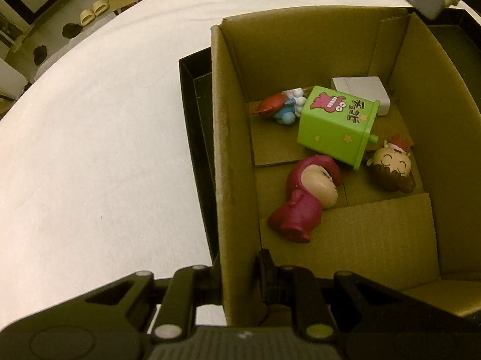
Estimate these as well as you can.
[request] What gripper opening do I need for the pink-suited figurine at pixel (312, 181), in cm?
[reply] Something like 3.4 centimeters.
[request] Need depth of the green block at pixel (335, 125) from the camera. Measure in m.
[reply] Depth: 0.166 meters.
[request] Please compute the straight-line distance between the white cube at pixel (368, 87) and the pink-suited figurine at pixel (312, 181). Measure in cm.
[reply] I get 10.9 centimeters.
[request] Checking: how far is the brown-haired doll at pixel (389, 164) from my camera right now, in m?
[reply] Approximately 0.177 meters.
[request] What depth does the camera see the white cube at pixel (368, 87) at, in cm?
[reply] Close to 19.8 centimeters.
